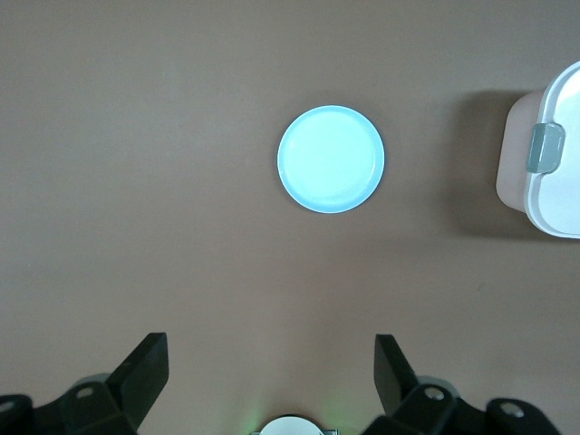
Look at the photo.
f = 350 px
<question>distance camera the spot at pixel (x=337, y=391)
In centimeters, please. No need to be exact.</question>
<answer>71 cm</answer>
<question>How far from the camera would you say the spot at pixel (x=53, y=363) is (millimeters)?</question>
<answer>730 mm</answer>
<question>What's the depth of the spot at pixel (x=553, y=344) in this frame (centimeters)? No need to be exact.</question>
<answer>68 cm</answer>
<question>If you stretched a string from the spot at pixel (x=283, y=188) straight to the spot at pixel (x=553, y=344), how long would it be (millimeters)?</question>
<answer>604 mm</answer>
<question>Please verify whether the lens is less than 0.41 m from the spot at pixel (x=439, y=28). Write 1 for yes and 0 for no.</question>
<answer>0</answer>
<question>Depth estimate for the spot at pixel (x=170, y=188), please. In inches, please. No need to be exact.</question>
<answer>26 in</answer>
